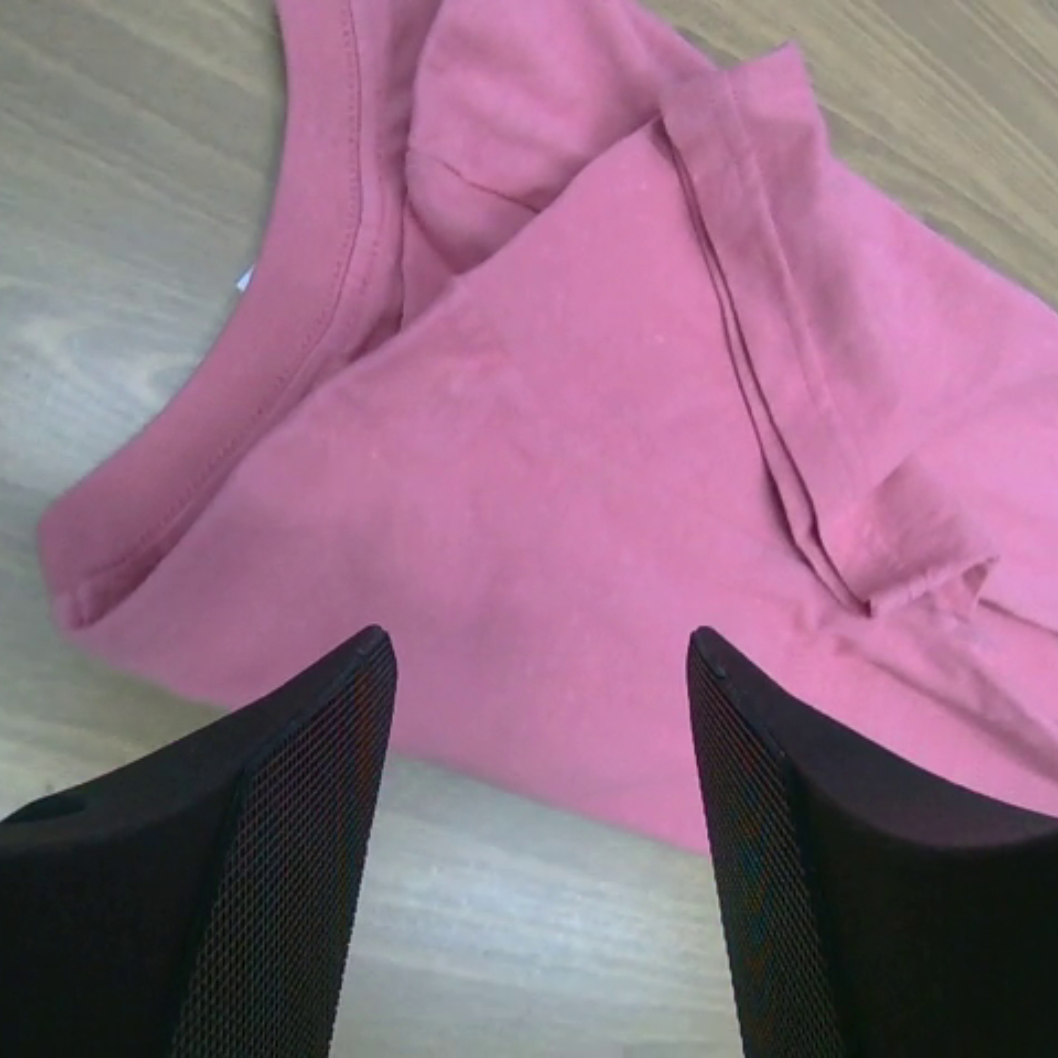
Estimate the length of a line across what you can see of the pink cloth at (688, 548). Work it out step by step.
Actual size: about 22.0 cm
Endpoints: (606, 819), (819, 119)
Apparent size = sqrt((819 - 606)^2 + (819 - 119)^2) = 732 px
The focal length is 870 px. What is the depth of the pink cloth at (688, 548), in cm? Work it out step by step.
Distance = focal length * actual size / apparent size = 870 * 22.0 / 732 = 26.1 cm
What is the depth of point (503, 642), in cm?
26.1
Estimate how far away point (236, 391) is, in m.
0.23
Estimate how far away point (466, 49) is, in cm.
23.3
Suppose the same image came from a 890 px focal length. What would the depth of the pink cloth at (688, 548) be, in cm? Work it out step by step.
Distance = focal length * actual size / apparent size = 890 * 22.0 / 732 = 26.7 cm
